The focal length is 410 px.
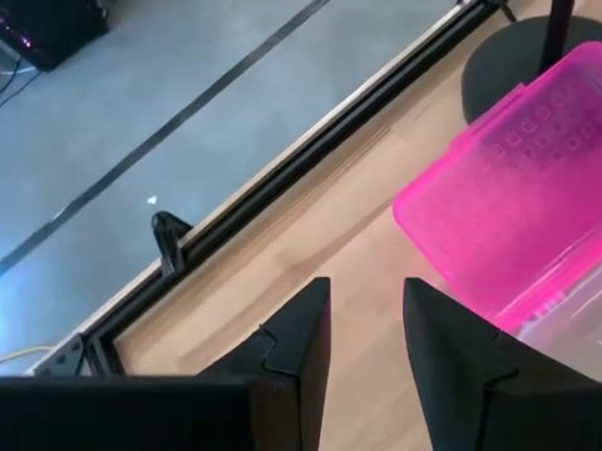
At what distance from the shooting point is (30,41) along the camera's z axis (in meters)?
2.402

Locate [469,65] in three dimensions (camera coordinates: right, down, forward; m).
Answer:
(0.167, -0.159, 0.389)

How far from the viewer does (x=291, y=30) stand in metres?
1.917

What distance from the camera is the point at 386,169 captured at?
1.338 ft

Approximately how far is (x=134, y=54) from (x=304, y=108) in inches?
47.11

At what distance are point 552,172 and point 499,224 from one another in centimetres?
6.3

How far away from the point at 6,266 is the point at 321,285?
2.344m

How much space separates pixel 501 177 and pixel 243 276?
0.261m

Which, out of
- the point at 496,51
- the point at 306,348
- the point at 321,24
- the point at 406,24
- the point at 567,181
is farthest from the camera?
the point at 321,24

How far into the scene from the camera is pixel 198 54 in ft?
6.904

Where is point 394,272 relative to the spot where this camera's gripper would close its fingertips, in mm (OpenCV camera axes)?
(66, 23, 256)

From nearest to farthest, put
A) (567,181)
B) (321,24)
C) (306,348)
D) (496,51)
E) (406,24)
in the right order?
(306,348) < (567,181) < (496,51) < (406,24) < (321,24)

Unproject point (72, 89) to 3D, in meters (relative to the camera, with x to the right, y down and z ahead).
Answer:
(-1.282, -0.766, 2.390)

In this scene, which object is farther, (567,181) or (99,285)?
(99,285)

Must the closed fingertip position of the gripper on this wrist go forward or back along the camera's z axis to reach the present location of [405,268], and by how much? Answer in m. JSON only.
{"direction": "forward", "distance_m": 0.254}

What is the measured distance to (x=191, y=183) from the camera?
1.769 meters

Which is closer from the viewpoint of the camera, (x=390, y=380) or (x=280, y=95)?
(x=390, y=380)

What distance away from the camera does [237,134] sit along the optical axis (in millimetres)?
1780

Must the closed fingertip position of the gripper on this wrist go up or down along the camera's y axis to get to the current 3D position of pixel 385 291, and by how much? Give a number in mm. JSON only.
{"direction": "down", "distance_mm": 39}

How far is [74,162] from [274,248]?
6.727 ft

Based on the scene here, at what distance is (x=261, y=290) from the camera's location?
0.409 m

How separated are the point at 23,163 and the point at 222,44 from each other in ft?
4.091

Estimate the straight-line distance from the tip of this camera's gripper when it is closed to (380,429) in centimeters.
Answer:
25.8

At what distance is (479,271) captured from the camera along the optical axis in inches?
12.54

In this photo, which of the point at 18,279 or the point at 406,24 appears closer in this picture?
the point at 406,24

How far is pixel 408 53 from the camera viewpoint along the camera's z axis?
432 millimetres

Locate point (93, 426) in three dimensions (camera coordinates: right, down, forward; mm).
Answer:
(-18, 17, 36)
